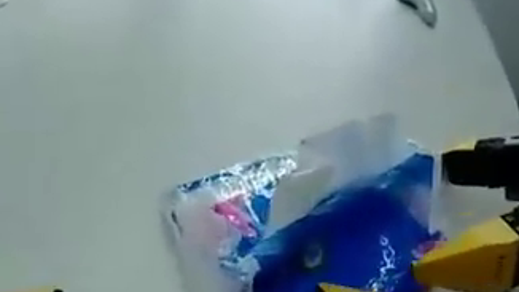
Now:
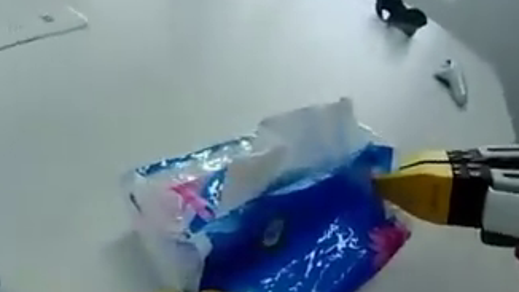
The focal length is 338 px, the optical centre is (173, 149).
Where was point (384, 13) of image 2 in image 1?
out of view
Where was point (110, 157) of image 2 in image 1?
[4, 117]
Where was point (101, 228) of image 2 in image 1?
out of view
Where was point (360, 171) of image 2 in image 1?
moved
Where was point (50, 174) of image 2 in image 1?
out of view
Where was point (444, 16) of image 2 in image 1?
out of view
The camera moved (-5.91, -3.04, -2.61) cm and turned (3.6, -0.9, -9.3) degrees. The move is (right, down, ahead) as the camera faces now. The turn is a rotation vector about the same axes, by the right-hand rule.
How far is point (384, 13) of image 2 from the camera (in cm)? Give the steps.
Same point in image 1: out of view, so can't triangulate
Estimated depth ~ 74.2 cm
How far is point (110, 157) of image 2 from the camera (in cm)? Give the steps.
Same point in image 1: (4, 117)
Lens distortion: too large to triangulate
Estimated depth ~ 22.6 cm
